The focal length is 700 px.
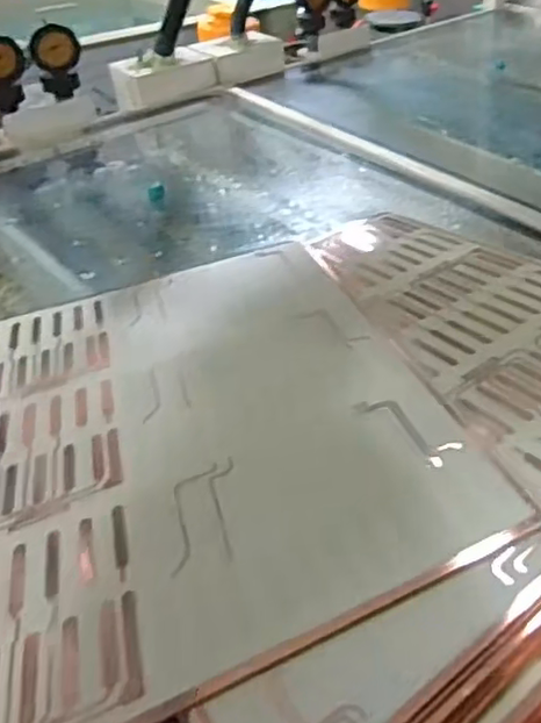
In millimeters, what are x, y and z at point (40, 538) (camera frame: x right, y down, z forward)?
(-135, 103, 496)

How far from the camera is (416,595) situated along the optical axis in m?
0.384

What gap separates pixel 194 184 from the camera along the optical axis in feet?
3.273

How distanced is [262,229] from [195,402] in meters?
0.385

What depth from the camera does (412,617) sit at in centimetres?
37.3

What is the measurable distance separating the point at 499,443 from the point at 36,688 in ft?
0.912

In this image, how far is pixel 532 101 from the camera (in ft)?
3.939

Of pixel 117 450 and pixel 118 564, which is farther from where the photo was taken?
pixel 117 450

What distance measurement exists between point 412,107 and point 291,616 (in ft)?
3.382

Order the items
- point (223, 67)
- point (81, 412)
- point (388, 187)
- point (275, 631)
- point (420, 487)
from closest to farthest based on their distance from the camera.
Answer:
point (275, 631) < point (420, 487) < point (81, 412) < point (388, 187) < point (223, 67)

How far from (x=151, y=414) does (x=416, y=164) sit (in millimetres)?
577

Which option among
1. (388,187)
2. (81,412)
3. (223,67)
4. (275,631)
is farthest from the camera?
(223,67)

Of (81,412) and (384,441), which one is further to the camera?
(81,412)

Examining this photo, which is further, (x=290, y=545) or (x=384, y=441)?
(x=384, y=441)

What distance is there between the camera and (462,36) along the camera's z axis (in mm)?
1504

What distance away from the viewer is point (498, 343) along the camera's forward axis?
1.772 feet

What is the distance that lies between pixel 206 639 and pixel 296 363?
239 mm

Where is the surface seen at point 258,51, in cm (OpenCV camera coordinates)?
(-2.5, -60.1, 130.0)

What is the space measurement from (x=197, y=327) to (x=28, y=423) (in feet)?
0.507

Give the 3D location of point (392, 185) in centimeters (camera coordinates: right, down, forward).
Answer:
(16.9, -24.2, 92.2)

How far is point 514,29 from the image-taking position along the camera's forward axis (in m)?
1.653

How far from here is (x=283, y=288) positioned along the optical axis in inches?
27.36

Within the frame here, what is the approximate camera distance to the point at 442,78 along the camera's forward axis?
1.295 metres
